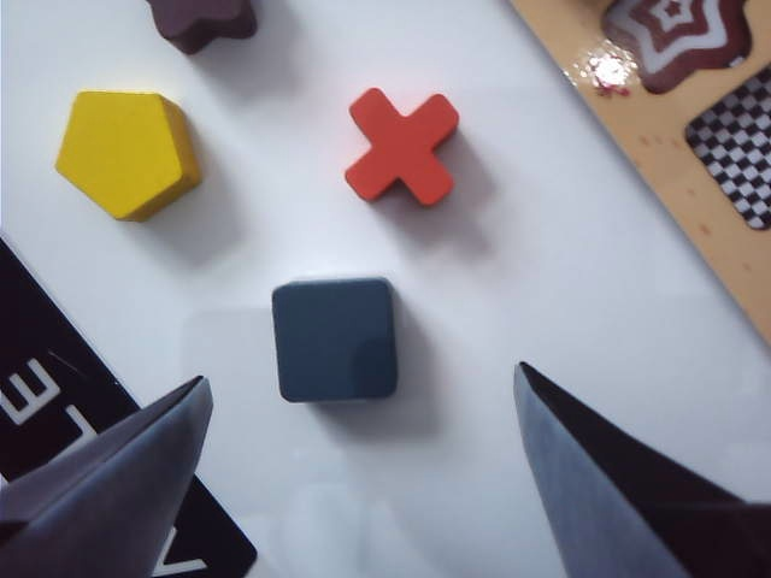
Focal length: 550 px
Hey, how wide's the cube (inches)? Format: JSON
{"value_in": 1.3}
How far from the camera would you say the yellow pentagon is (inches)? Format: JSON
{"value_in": 5.9}
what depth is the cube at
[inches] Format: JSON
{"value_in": 5.9}
